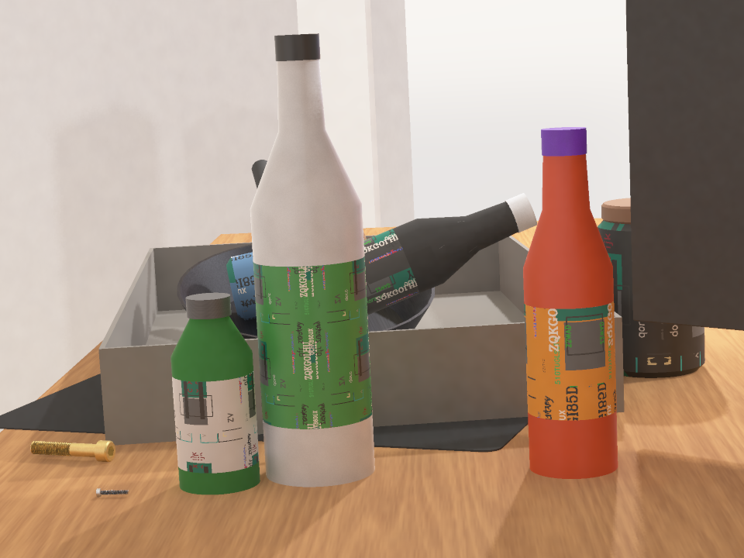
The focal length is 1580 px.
the bottle at x=214, y=401 to the spot at pixel x=189, y=441 dist (centimeters): 3.4
measured depth of the bottle at x=214, y=401 (centimeters): 104.3
the bolt at x=111, y=492/the spot at pixel x=139, y=335 farther from lens: spot at pixel x=139, y=335
the spot at pixel x=658, y=252 depth estimate (centimeters): 116.6
